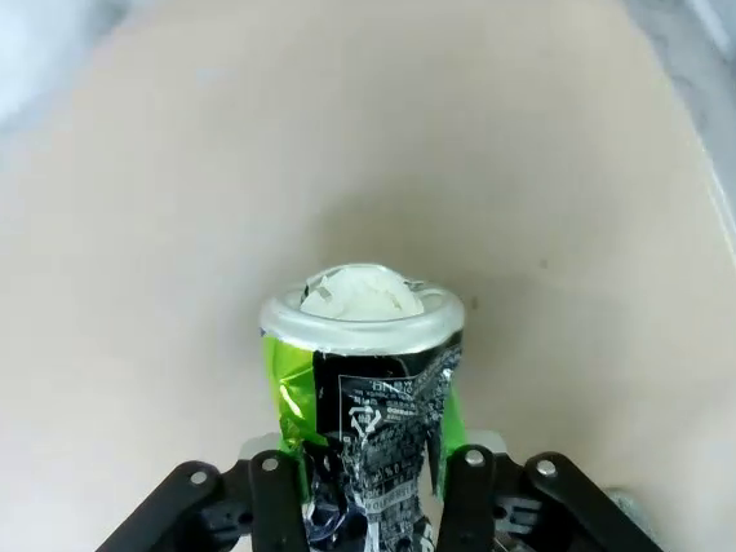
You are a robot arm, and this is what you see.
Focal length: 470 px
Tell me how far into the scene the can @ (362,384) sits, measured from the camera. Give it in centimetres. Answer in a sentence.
Measured from the camera, the can @ (362,384) is 11.7 cm away.

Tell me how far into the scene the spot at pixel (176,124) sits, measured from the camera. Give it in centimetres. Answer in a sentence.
Measured from the camera, the spot at pixel (176,124) is 17.6 cm away.

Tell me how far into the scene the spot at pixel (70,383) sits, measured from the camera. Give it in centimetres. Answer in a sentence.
Measured from the camera, the spot at pixel (70,383) is 20.7 cm away.

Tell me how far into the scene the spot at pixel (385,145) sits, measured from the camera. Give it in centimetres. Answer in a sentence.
Measured from the camera, the spot at pixel (385,145) is 17.9 cm away.

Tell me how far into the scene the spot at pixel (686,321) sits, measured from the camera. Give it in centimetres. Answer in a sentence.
Measured from the camera, the spot at pixel (686,321) is 19.6 cm away.

